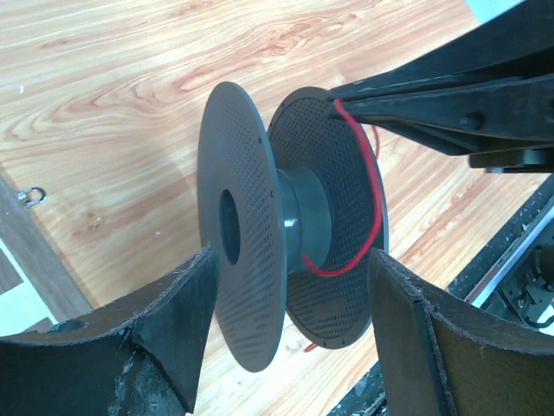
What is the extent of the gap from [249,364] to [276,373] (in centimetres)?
14.3

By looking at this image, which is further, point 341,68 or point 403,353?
point 341,68

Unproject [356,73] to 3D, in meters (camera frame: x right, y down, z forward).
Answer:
(0.106, -0.180, 0.496)

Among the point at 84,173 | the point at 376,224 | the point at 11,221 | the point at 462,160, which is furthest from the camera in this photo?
the point at 462,160

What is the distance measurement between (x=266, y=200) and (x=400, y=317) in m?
0.103

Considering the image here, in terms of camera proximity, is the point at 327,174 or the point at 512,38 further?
the point at 327,174

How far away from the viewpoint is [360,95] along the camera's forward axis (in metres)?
0.185

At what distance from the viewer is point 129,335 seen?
0.231 feet

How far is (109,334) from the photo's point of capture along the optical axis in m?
0.067

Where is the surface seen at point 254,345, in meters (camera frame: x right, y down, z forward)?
(-0.013, 0.080, 0.219)

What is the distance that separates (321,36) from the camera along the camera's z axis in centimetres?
49.2

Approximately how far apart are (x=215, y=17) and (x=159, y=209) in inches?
9.45

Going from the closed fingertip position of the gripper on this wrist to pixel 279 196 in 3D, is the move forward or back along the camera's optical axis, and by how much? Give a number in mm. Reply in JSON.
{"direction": "forward", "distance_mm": 35}

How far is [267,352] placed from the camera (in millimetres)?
205

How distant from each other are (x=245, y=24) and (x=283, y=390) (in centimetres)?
40.8

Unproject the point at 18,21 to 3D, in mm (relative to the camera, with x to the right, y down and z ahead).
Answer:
(-240, -174, 359)

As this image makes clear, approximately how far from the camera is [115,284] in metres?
0.327

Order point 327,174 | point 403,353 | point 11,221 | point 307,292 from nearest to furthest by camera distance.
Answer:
1. point 403,353
2. point 327,174
3. point 307,292
4. point 11,221

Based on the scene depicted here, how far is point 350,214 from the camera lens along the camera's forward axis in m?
0.210

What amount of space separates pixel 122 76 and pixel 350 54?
0.291 meters

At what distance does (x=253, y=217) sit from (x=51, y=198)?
0.718ft

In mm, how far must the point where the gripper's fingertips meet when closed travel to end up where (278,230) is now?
35

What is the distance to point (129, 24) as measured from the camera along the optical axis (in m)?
0.398

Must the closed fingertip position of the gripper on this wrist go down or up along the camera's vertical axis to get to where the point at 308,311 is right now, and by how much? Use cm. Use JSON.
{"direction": "down", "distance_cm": 5.1}

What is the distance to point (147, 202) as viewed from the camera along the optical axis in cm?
35.5

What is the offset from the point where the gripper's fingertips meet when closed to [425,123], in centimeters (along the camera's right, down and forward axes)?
(6.0, -5.6, 1.4)

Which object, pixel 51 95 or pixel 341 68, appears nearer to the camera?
pixel 51 95
